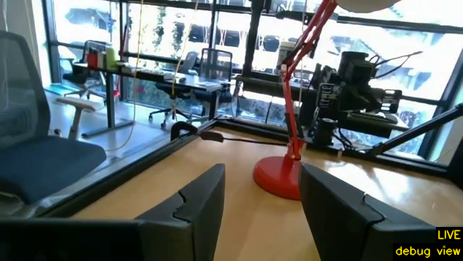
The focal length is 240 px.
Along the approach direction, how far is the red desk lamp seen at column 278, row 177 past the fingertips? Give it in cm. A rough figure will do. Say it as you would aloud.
Thirty-two centimetres
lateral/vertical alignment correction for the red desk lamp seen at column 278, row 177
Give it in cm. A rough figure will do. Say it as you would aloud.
Eight centimetres to the right, nineteen centimetres down
